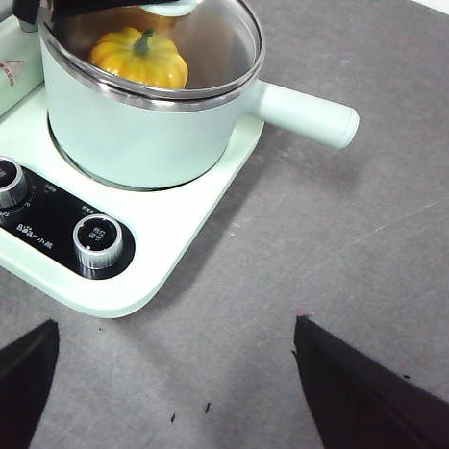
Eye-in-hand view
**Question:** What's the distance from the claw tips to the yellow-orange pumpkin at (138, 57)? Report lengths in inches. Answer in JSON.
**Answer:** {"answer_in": 10.7}

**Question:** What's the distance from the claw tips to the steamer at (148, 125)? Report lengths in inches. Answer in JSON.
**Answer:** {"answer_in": 7.1}

